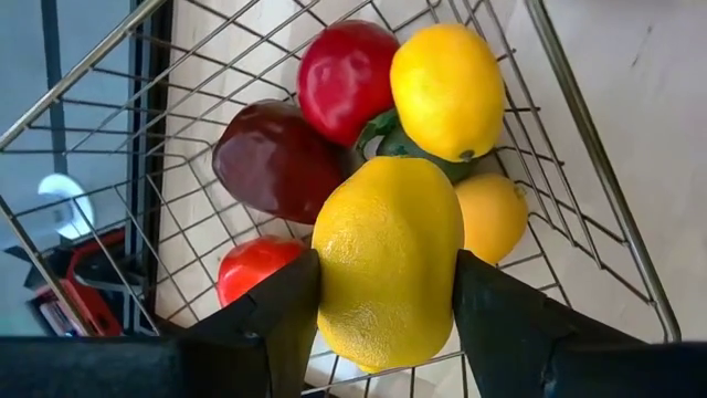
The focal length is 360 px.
[INFO] point x=478, y=365 camera distance: 85 mm
[INFO] the lemon @ x=389, y=260 camera distance: 94 mm
[INFO] point x=460, y=323 camera distance: 96 mm
[INFO] point x=284, y=377 camera distance: 67 mm
[INFO] point x=423, y=147 camera distance: 167 mm
[INFO] point x=548, y=292 camera distance: 258 mm
[INFO] point x=496, y=224 depth from viewpoint: 201 mm
